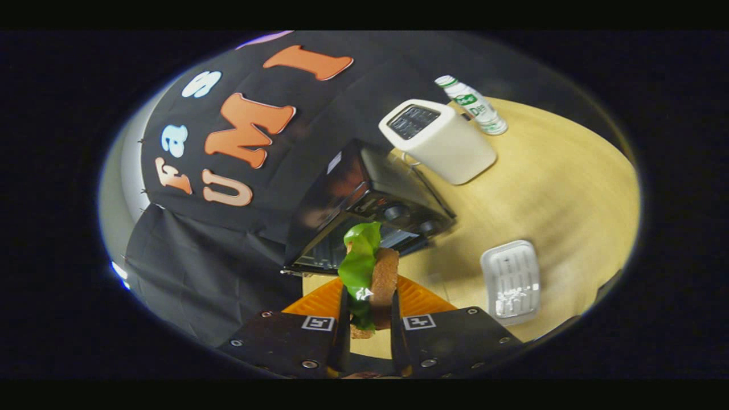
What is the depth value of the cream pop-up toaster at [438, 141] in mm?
231
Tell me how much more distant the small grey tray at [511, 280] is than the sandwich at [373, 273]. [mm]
77
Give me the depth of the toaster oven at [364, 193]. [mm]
210
